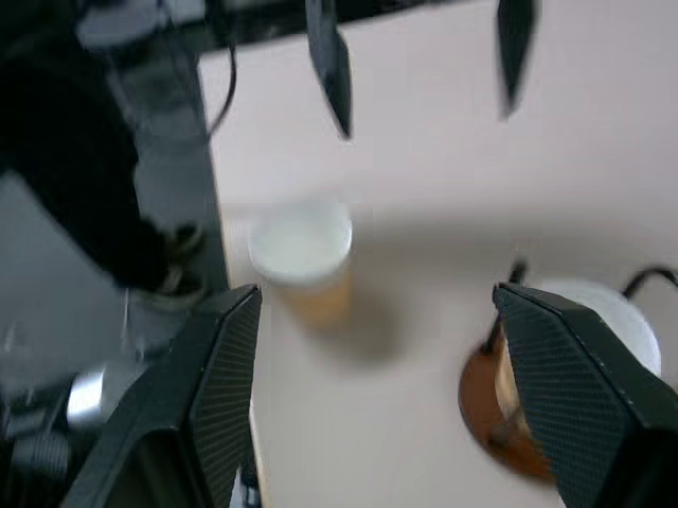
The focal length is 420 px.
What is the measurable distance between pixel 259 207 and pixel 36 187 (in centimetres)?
69.7

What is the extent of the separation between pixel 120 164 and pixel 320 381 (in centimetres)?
93.7

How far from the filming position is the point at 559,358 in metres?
0.075

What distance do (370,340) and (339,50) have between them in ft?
0.707

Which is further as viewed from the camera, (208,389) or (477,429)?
(477,429)

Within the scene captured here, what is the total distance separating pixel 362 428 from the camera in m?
0.292

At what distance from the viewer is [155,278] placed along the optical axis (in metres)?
1.279

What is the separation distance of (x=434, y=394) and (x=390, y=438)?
45mm

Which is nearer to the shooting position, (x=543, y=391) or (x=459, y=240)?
(x=543, y=391)

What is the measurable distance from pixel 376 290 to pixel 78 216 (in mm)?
876

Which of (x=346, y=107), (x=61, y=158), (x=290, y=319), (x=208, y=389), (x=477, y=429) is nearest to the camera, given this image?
(x=208, y=389)

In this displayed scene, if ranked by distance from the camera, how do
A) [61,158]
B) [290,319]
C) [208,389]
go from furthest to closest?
[61,158] > [290,319] > [208,389]

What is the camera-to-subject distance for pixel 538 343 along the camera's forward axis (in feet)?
0.273

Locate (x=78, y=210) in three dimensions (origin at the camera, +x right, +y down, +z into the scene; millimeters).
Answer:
(-581, -102, 949)

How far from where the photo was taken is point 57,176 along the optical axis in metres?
0.873

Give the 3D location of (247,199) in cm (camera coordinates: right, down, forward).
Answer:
(-9.1, -5.8, 44.3)

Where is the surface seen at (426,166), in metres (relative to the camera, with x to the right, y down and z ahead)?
(0.098, -0.093, 0.443)

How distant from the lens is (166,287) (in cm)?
130.3

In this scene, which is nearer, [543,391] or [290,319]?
[543,391]

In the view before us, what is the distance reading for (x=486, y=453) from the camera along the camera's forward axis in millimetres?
272

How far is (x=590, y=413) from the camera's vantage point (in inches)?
2.61

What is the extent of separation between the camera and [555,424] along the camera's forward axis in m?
0.076
